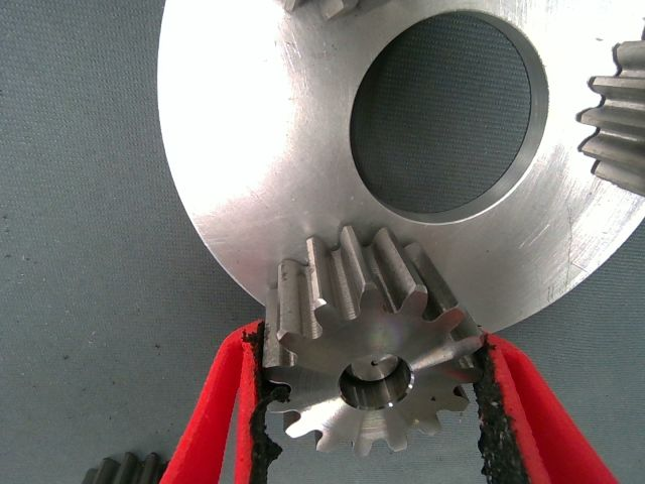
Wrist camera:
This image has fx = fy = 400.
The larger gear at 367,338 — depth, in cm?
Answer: 7.8
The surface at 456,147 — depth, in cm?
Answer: 10.4
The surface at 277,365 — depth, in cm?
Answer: 7.9
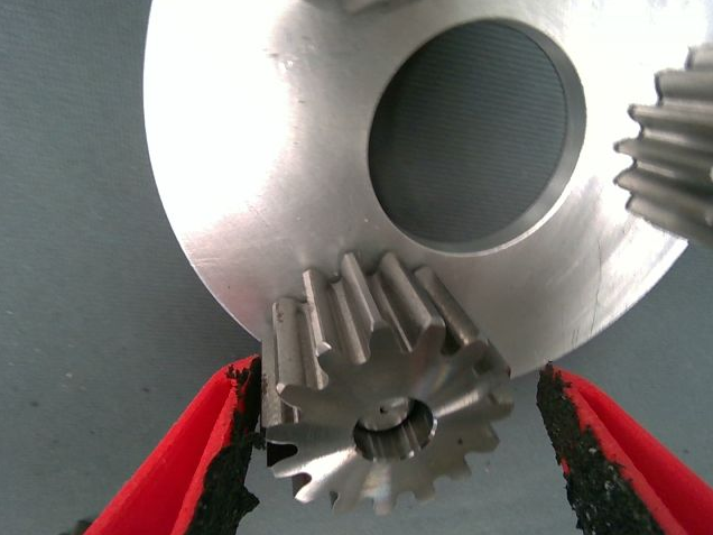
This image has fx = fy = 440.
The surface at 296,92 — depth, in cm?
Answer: 8.0
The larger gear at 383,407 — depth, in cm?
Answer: 8.3
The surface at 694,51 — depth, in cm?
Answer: 9.1
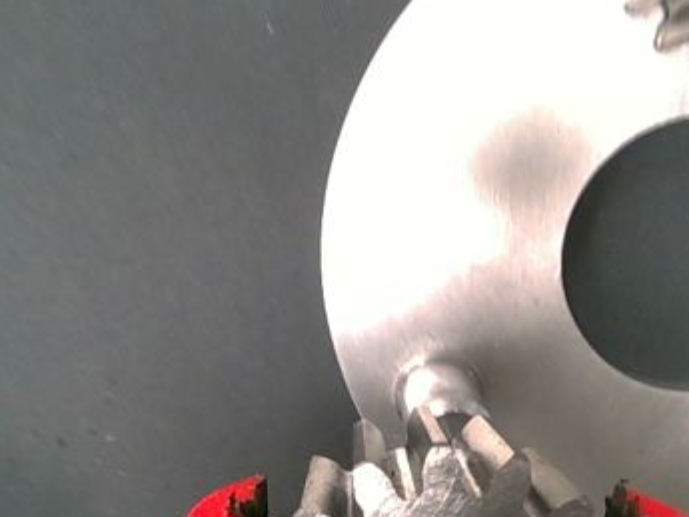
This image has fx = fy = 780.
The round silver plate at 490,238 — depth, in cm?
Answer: 14.0
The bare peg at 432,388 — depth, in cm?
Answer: 12.6
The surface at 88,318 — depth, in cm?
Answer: 15.0
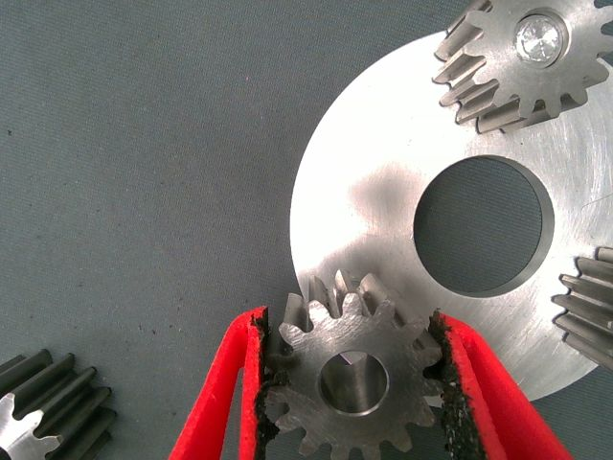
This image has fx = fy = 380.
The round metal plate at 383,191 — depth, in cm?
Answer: 12.9
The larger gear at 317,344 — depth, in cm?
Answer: 7.9
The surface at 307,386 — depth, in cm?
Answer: 8.0
